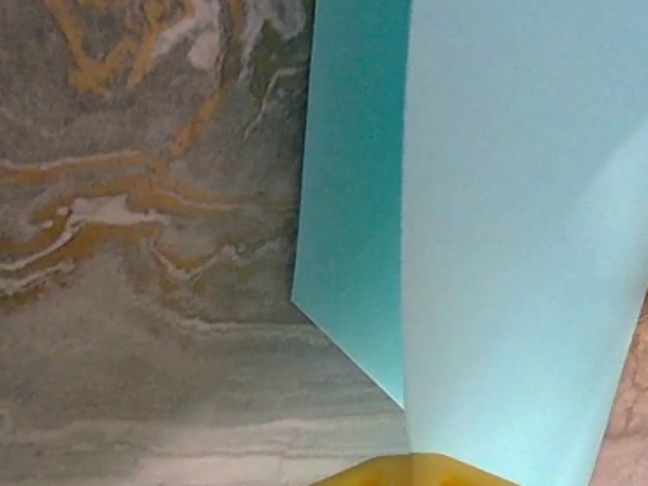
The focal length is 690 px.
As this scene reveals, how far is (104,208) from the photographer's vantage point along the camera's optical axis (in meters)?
0.083

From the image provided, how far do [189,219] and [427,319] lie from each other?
1.49 inches

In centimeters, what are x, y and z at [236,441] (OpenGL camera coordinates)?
(-1.3, -3.0, -10.6)

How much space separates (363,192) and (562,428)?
93 millimetres

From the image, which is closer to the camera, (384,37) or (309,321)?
(384,37)

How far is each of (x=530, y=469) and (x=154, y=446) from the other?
87 millimetres

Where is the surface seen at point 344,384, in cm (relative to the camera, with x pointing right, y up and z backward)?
(0.4, -2.4, -11.6)

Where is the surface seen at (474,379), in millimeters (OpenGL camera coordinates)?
(26, -23, -117)

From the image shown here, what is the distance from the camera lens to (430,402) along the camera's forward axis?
11.0 cm

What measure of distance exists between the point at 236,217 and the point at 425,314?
0.102ft

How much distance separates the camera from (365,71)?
87mm

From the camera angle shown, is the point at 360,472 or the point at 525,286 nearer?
the point at 360,472

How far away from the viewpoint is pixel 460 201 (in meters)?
0.100

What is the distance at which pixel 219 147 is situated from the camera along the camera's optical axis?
8.8cm

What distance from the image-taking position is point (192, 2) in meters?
0.080

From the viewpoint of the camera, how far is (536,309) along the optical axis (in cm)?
12.5

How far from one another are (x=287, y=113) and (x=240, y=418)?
46 millimetres

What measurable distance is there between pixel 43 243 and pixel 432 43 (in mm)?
52

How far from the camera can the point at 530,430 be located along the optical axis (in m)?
0.141

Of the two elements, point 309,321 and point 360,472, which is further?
point 309,321

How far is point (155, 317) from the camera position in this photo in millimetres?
91
